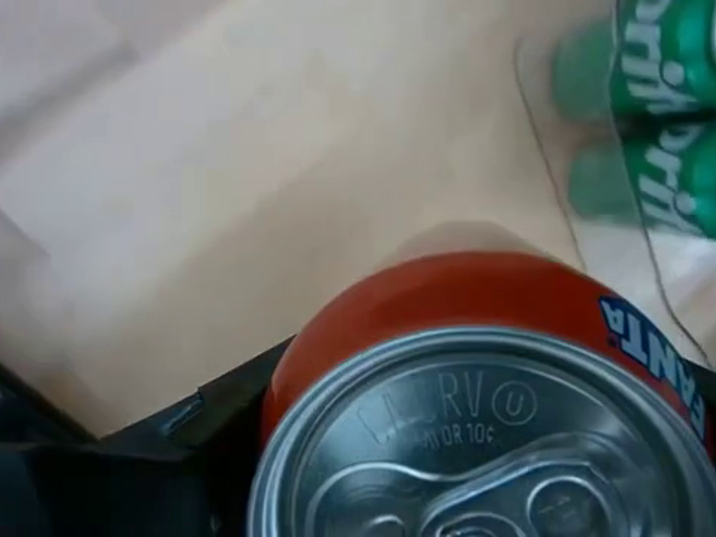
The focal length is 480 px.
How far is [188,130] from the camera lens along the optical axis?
0.281 meters

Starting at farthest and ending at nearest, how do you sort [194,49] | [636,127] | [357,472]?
[636,127]
[194,49]
[357,472]

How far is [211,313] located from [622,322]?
26.7cm

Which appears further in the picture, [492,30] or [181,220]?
[492,30]

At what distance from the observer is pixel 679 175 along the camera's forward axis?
26.1 cm

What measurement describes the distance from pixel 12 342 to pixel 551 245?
0.343 m

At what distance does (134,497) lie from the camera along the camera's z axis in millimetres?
50

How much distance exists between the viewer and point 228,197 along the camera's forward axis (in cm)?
29.1

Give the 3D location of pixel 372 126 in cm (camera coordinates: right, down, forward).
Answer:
(0.9, -8.9, 30.5)

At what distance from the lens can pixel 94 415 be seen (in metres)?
0.293

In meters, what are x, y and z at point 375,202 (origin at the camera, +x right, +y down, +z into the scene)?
(0.012, -0.043, 0.312)

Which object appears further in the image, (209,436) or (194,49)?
(194,49)

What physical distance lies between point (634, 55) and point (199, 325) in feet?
0.967

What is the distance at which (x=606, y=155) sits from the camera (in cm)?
32.1

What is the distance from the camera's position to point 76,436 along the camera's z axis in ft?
0.946

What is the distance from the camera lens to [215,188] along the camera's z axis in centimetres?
28.9

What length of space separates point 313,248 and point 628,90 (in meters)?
0.211

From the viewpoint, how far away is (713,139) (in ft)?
0.821

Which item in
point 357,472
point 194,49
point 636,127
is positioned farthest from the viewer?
point 636,127

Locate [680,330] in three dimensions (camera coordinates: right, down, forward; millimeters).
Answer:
(281, 54, 395)

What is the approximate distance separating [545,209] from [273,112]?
0.199 m

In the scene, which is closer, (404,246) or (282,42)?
(282,42)

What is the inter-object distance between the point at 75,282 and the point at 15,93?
100mm
